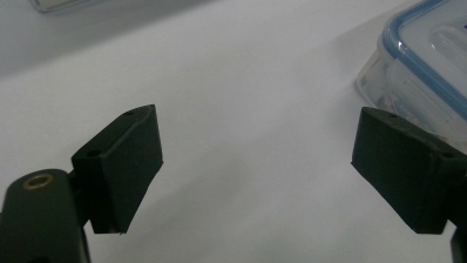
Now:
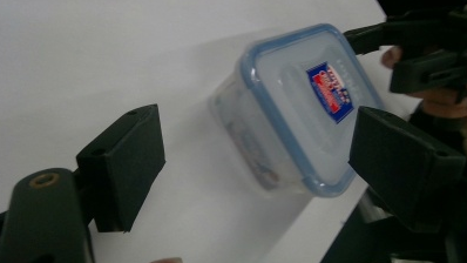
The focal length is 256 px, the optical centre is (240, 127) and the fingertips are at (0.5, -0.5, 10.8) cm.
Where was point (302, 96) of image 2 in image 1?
[464, 53]
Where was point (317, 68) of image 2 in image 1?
out of view
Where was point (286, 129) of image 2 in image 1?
[448, 87]
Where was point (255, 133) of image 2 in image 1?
[410, 100]
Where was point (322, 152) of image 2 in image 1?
out of view
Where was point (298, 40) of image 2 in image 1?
out of view
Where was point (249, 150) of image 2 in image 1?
[406, 120]
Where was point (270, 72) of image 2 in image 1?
[419, 38]
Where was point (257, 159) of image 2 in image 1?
[417, 128]
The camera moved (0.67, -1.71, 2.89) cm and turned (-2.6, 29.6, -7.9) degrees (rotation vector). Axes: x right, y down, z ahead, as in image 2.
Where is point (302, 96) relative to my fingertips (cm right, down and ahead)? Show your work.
Same point in image 1: (464, 53)
Lens distortion: small
Corrected for the turn = (464, 53) rotated by (2.6, -29.6, 7.9) degrees = (300, 76)
Disparity in y = 76 - 96 = -20 px
Pixels from centre = 76 - 127 = -51 px
Depth = (focal length * move down - pixels from centre * move ahead) / disparity = (256 * (-1.71) - (-51) * 2.89) / (-20) = (-437.76 - (-147.39)) / (-20) = -290.37 / (-20) = 14.5 cm
Right of the camera = (x - centre x) * depth / focal length = (302 - 240) * 14.5 / 256 = 3.5 cm
Down from the camera = (y - centre y) * depth / focal length = (96 - 127) * 14.5 / 256 = -1.8 cm
From the fingertips = (right, down, depth) - fingertips = (3.5, -1.8, 14.5) - (0.5, -0.5, 10.8) = (3.0, -1.3, 3.7) cm
Would the fingertips close on that exact spot? no
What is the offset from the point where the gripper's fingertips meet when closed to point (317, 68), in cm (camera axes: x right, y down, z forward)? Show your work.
Same point in image 1: out of view, so can't triangulate
Depth ~ 15.8 cm
Right of the camera = (x - centre x) * depth / focal length = (317 - 240) * 15.8 / 256 = 4.8 cm
Down from the camera = (y - centre y) * depth / focal length = (68 - 127) * 15.8 / 256 = -3.6 cm
From the fingertips = (right, down, depth) - fingertips = (4.8, -3.6, 15.8) - (0.5, -0.5, 10.8) = (4.3, -3.1, 5.0) cm
Would the fingertips close on that exact spot? no
